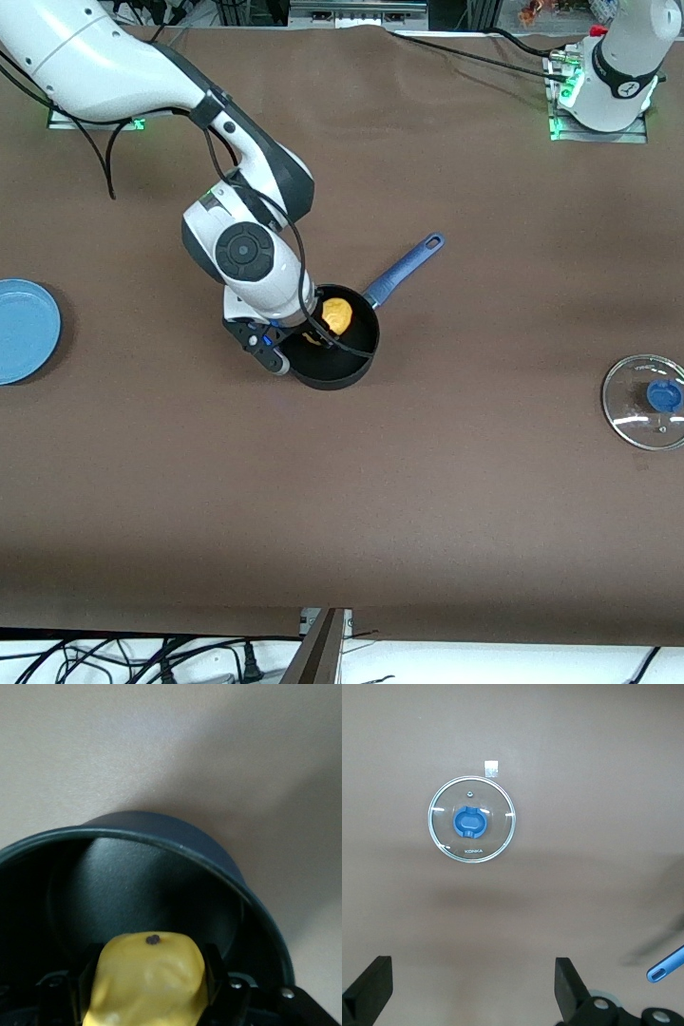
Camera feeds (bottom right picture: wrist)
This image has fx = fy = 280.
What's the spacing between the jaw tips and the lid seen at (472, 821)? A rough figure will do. Approximately 14 inches.
